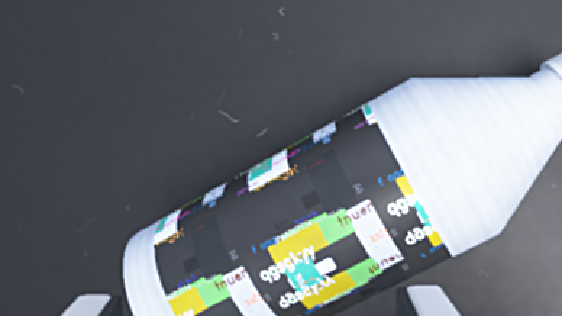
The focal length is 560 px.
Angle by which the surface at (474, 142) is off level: 29 deg
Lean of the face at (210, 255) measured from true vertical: 73 deg
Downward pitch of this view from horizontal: 76 deg
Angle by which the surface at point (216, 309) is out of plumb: 76 deg
